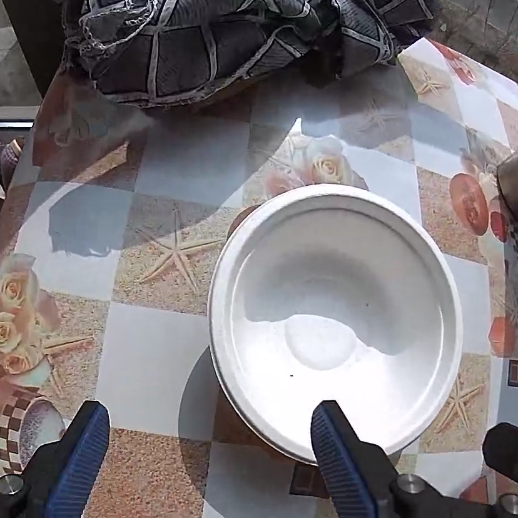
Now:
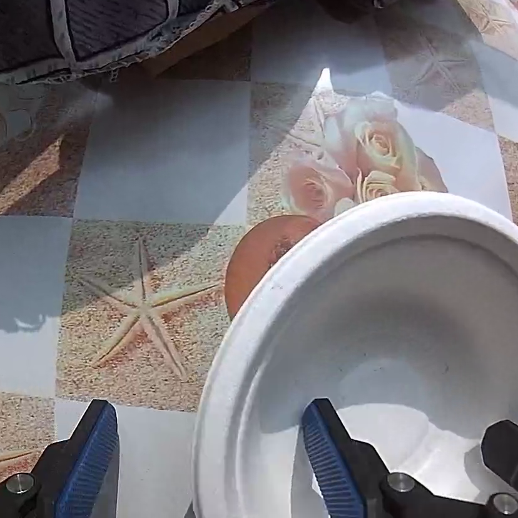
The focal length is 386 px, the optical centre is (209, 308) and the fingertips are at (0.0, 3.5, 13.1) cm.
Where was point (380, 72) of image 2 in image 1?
[334, 123]
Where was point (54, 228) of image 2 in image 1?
[121, 196]
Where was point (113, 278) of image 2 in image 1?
[157, 230]
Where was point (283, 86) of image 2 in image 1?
[270, 128]
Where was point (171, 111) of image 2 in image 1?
[198, 135]
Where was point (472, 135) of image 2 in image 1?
[396, 165]
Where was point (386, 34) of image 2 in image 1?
[344, 96]
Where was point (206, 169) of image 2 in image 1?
[219, 173]
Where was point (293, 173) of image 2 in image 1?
[272, 180]
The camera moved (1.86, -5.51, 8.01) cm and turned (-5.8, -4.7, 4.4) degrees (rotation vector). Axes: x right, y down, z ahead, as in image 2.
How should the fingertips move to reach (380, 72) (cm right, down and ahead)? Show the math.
Same point in image 1: (334, 123)
Lens distortion: too large to triangulate
Depth by eye ~ 14.4 cm
Right of the camera ~ 8.1 cm
Down from the camera ~ -11.1 cm
Offset = (right, down, depth) - fingertips = (8.1, -11.1, 14.4) - (0.0, 3.5, 13.1) = (8.1, -14.6, 1.3) cm
Between the fingers? no
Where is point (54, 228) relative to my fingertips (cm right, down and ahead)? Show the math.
Same point in image 1: (121, 196)
Lens distortion: large, but it has little effect on this depth
With the camera's turn undone = (121, 196) rotated by (5.8, 4.7, -4.4) degrees = (141, 161)
Disparity in x = 141 - 54 = 87 px
Pixels from centre = 141 - 209 = -68 px
Depth = (focal length * move right - pixels from centre * move ahead) / disparity = (386 * 1.86 - (-68) * 8.01) / 87 = (717.96 - (-544.68)) / 87 = 1262.64 / 87 = 14.5 cm
Right of the camera ~ -6.3 cm
Down from the camera ~ -3.2 cm
Offset = (right, down, depth) - fingertips = (-6.3, -3.2, 14.5) - (0.0, 3.5, 13.1) = (-6.3, -6.7, 1.4) cm
Between the fingers? no
